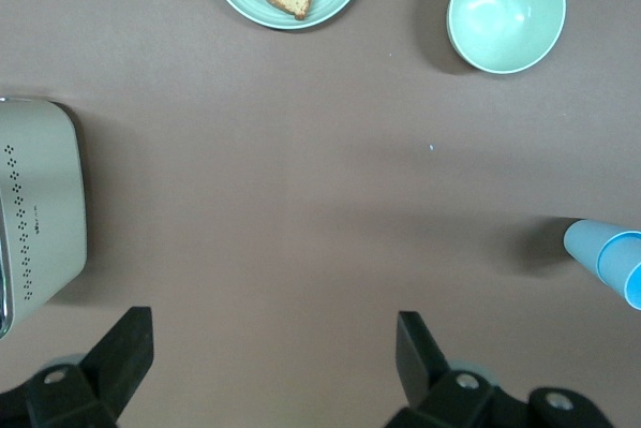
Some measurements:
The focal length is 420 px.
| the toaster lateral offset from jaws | Left by 11.0 inches. |
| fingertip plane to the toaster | 10.4 inches. |
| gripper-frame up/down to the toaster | Up by 0.2 inches. |
